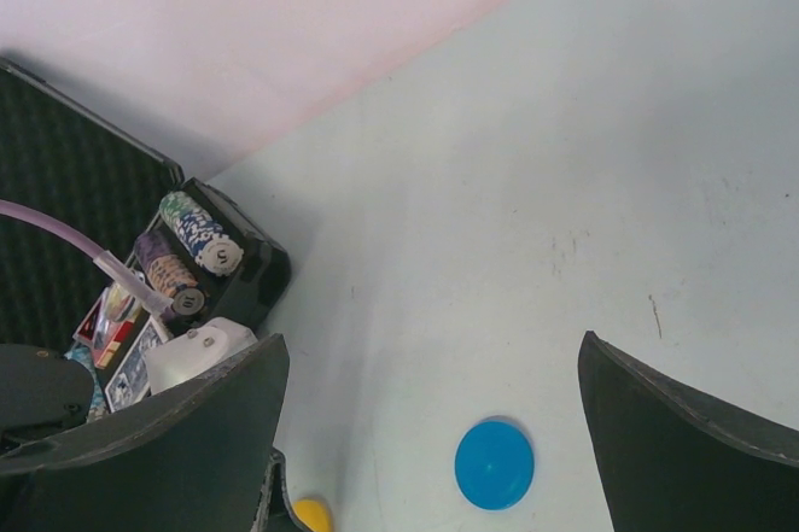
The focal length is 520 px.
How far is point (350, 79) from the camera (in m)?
0.539
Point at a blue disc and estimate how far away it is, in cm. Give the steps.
Location: (494, 463)
Edge pixels: (494, 420), (494, 509)
Size in pixels = 509 - 420 = 89 px
True size ~ 5.0 cm
Distance = focal length * true size / size in pixels = 520 * 5.0 / 89 = 29.2 cm
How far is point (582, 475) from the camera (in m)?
0.275
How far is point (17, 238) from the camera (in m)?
0.553
